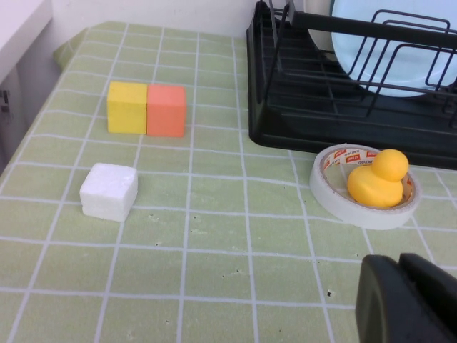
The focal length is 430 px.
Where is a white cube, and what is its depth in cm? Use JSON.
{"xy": [108, 191], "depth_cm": 31.6}
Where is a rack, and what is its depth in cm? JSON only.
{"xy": [300, 115], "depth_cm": 41.1}
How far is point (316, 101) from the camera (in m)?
0.459
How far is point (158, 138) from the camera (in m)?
0.416
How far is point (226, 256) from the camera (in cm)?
31.5
